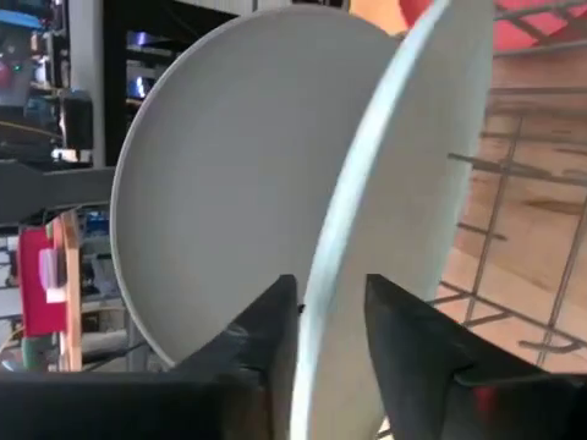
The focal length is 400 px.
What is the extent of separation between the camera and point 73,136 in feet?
2.85

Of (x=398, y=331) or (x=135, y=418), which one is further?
(x=398, y=331)

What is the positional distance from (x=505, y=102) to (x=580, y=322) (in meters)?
0.18

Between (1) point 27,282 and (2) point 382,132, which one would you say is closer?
(2) point 382,132

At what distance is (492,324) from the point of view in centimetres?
33.1

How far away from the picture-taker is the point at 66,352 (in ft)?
6.73

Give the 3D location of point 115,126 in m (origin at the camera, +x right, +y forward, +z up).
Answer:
(-0.383, 0.858, 0.201)

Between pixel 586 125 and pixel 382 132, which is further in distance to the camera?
pixel 586 125

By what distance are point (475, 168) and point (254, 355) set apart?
328 mm

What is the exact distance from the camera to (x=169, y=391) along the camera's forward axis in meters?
0.04

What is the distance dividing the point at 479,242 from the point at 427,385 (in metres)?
0.30

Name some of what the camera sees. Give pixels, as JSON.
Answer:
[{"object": "grey plate", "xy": [225, 183]}]

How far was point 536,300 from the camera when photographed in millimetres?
302

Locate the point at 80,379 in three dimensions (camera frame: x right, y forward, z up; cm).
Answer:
(-1.9, 3.6, -1.5)

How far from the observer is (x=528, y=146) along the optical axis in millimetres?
303

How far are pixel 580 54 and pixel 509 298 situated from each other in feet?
0.62

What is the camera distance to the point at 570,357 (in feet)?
0.93

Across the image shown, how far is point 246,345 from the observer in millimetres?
66
